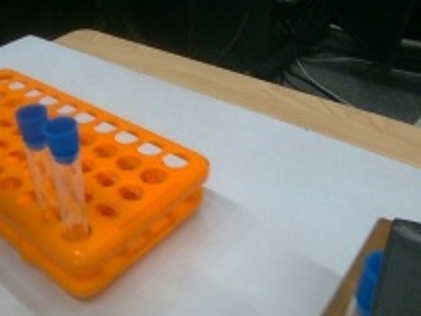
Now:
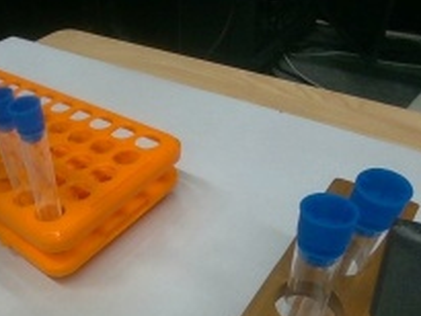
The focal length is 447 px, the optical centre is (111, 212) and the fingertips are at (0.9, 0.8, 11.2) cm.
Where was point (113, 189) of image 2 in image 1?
[142, 210]
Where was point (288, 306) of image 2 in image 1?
out of view
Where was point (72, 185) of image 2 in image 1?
[99, 203]
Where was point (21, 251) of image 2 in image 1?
[44, 269]
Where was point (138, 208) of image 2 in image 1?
[164, 227]
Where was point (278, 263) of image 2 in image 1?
[326, 310]
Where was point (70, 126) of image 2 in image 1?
[95, 138]
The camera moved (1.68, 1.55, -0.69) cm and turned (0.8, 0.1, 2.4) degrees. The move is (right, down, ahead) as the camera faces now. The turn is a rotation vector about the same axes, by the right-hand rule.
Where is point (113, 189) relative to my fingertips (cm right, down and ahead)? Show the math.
Same point in image 1: (142, 210)
Lens distortion: small
With the camera's turn undone = (142, 210) rotated by (-0.8, -0.1, -2.4) degrees = (141, 215)
Disparity in x = 141 − 113 = 28 px
Pixels from centre = 141 − 111 = 30 px
Depth = (focal length × move right − pixels from centre × move ahead) / disparity = (447 × 1.68 − 30 × (-0.69)) / 28 = (750.96 − (-20.7)) / 28 = 771.66 / 28 = 27.6 cm
Right of the camera = (x − centre x) × depth / focal length = (113 − 111) × 27.6 / 447 = 0.1 cm
Down from the camera = (y − centre y) × depth / focal length = (189 − 212) × 27.6 / 447 = -1.4 cm
From the fingertips = (right, down, depth) − fingertips = (0.1, -1.4, 27.6) − (0.9, 0.8, 11.2) = (-0.8, -2.2, 16.4) cm
If I closed now, would that point be between the fingertips? no
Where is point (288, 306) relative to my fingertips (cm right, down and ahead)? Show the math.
Same point in image 1: out of view, so can't triangulate
Depth by eye ≈ 15.8 cm
Right of the camera = (x − centre x) × depth / focal length = (288 − 111) × 15.8 / 447 = 6.3 cm
Down from the camera = (y − centre y) × depth / focal length = (306 − 212) × 15.8 / 447 = 3.3 cm
From the fingertips = (right, down, depth) − fingertips = (6.3, 3.3, 15.8) − (0.9, 0.8, 11.2) = (5.4, 2.5, 4.6) cm
If I closed now, would that point be between the fingertips? no
